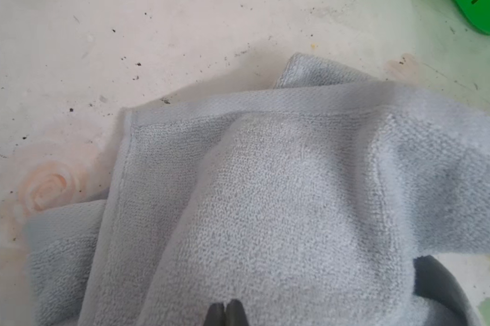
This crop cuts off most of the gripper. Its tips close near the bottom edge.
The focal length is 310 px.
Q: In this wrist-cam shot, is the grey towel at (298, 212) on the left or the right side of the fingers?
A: Right.
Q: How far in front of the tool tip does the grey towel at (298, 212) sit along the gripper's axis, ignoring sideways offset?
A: 42 mm.
